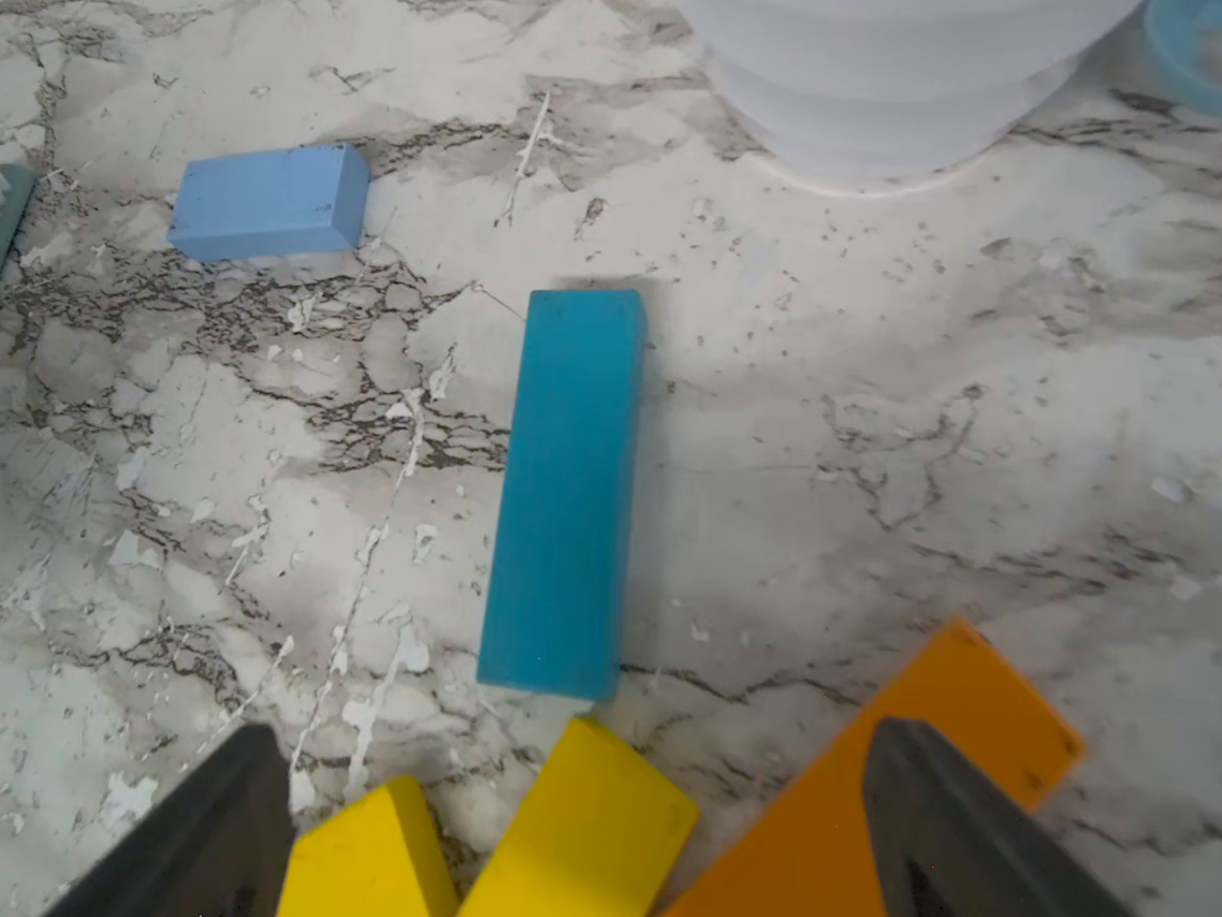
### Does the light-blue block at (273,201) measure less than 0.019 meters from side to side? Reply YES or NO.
NO.

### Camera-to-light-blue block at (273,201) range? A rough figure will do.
0.22 meters, roughly.

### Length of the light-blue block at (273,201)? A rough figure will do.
Around 0.06 meters, longest side.

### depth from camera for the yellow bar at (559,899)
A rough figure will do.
Estimated at 0.14 meters.

